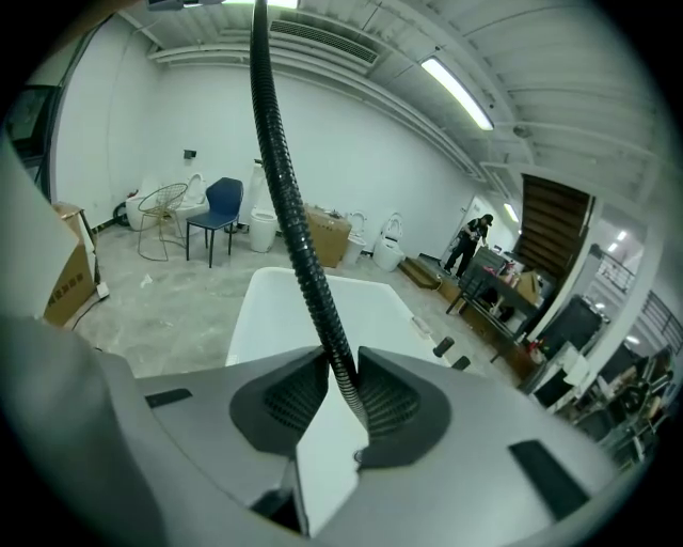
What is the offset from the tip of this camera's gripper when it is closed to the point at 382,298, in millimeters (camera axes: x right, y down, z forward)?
(210, 91, 726)

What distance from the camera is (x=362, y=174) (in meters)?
2.32

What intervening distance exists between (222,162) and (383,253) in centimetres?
292.1

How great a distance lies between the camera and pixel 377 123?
1.94 metres

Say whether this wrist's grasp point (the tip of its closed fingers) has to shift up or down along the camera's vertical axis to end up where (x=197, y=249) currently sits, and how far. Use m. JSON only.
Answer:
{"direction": "up", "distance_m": 0.301}

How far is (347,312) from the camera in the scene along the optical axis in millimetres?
845

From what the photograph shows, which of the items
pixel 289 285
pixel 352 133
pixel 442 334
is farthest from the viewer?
pixel 352 133

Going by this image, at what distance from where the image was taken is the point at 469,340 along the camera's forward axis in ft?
5.53

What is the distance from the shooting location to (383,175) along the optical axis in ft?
7.90

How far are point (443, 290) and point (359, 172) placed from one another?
250.1 centimetres

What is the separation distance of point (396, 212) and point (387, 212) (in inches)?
7.30

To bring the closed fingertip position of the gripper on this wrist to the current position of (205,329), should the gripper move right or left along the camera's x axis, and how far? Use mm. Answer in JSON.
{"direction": "left", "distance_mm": 885}

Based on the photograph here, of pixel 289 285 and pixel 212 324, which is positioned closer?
pixel 289 285

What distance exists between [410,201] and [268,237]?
253.1 centimetres

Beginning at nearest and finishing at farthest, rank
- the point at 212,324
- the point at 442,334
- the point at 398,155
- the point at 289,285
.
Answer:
the point at 289,285, the point at 212,324, the point at 442,334, the point at 398,155

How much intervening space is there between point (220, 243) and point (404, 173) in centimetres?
304.4

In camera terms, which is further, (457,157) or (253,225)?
(457,157)

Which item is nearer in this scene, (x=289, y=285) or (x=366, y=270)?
(x=289, y=285)

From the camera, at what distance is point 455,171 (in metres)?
2.66

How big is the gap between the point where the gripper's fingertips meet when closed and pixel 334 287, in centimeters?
68.6

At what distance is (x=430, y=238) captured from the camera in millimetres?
3375

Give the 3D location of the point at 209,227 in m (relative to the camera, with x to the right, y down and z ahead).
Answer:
(-1.157, -0.381, 1.126)

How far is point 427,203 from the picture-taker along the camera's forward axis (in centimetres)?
289.1

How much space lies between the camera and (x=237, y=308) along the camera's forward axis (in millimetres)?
1073

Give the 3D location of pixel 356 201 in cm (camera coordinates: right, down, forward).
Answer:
(21.0, -114.9, 252.0)

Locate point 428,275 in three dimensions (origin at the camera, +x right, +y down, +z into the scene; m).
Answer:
(1.591, 0.072, 2.840)

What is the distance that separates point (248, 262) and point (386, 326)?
157.0 cm
